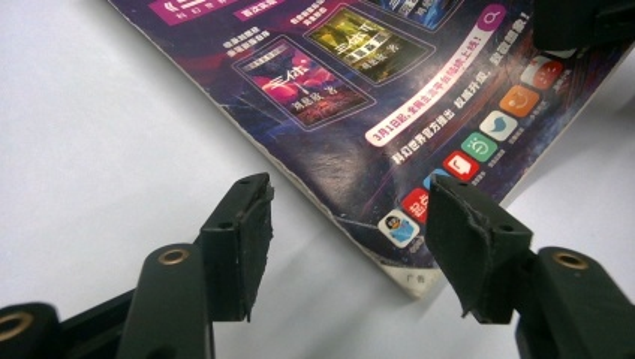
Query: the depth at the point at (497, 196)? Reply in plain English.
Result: About 122 millimeters.
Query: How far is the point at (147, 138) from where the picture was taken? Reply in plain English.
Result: It's 143 millimeters away.
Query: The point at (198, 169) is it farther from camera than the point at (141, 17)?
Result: No.
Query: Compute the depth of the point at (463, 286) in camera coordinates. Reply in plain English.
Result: 75 millimeters.
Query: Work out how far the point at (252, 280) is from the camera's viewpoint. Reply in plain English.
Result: Roughly 73 millimeters from the viewpoint.
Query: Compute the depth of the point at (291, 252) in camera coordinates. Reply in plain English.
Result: Roughly 118 millimeters.
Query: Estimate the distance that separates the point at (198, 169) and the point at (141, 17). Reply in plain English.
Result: Approximately 97 millimeters.
